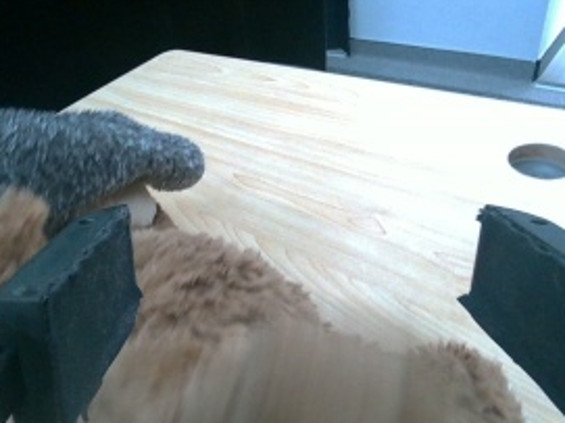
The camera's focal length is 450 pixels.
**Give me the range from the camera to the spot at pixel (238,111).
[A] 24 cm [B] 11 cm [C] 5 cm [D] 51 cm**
D

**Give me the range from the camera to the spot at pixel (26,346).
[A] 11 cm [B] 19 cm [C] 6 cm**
C

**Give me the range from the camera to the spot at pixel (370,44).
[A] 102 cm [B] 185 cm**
B

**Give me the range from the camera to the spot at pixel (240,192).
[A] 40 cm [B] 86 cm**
A

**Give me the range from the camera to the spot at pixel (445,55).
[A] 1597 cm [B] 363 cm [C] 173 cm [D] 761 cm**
C

